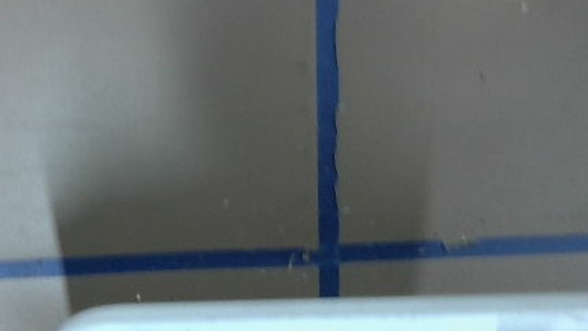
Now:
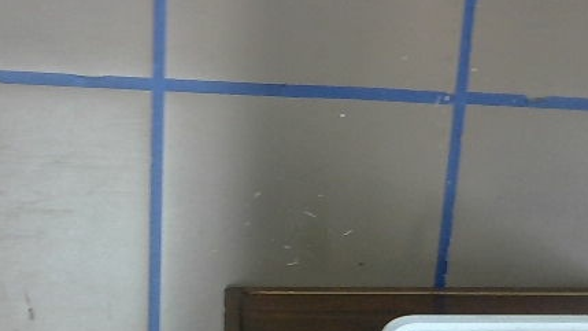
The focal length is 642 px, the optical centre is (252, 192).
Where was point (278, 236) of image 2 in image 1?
out of view
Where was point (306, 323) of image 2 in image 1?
out of view
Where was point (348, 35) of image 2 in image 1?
[126, 177]
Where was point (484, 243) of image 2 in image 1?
out of view
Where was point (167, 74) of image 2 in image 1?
out of view
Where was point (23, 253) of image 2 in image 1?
out of view
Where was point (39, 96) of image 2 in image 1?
out of view
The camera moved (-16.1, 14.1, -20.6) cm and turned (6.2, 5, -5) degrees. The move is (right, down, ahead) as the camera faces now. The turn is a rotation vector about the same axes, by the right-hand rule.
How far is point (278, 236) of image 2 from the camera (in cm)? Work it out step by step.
In image 1: out of view, so can't triangulate
Depth ≈ 52.9 cm
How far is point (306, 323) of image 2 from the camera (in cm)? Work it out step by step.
In image 1: out of view, so can't triangulate
Depth ≈ 46.5 cm
